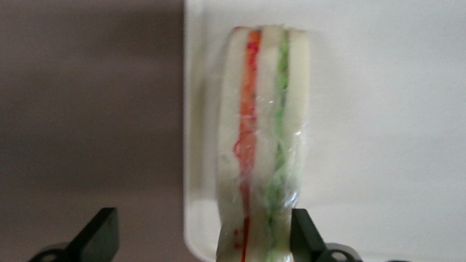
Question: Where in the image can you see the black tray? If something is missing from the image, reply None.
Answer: None

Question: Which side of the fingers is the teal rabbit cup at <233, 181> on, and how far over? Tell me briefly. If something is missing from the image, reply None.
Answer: None

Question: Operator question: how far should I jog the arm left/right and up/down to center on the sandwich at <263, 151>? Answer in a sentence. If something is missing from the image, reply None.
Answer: To line the gripper up with the sandwich at <263, 151>, it should move 2.8cm to the right and 3.7cm up.

